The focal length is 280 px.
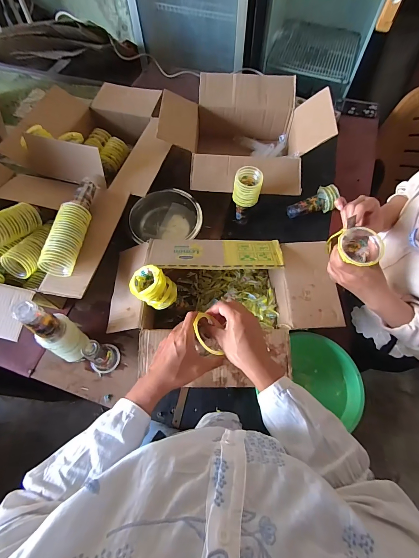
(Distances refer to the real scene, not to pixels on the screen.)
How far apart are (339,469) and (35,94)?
1.544m

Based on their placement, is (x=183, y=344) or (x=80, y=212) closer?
(x=183, y=344)

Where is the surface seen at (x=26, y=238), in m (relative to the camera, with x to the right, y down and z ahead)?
(-0.464, -0.103, 0.718)

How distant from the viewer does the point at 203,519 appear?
222 millimetres

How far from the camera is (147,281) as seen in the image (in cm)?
65.4

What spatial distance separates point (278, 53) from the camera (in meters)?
1.319

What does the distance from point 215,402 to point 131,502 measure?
484mm

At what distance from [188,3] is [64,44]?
1.745 feet

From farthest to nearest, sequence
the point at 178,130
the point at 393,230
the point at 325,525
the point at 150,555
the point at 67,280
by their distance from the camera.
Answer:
the point at 178,130, the point at 67,280, the point at 393,230, the point at 325,525, the point at 150,555

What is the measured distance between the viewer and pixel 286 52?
4.307 feet

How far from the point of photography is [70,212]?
69.4cm

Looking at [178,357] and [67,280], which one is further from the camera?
[67,280]

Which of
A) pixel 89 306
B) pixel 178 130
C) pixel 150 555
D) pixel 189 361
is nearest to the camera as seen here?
pixel 150 555

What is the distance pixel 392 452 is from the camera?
1.334m

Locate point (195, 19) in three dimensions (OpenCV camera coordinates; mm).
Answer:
(-59, -1095, 1194)

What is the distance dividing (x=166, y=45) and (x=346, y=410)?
1.624m

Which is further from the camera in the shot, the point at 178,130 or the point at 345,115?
the point at 345,115

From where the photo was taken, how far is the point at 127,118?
0.969m

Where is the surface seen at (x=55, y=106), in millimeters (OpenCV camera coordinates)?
(-499, -561, 920)

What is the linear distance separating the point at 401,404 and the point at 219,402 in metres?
1.125

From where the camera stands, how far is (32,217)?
0.729m

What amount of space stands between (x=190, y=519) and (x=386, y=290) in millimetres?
476

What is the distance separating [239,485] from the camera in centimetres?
25.0
